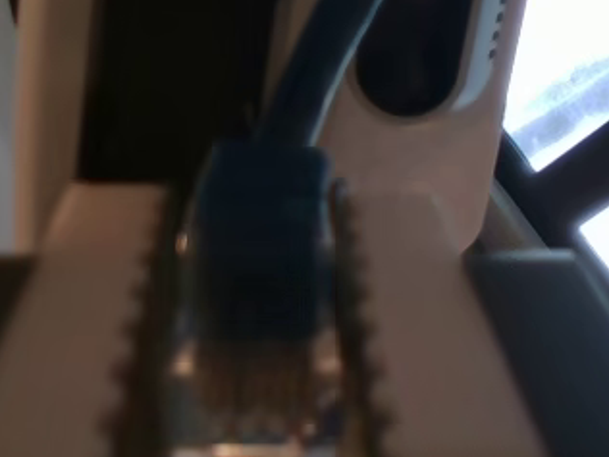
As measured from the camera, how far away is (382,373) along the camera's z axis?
0.09 metres

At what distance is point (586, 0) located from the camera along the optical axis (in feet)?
10.77

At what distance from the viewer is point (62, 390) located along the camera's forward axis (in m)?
0.08

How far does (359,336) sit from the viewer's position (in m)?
0.09

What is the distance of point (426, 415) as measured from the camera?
0.08m
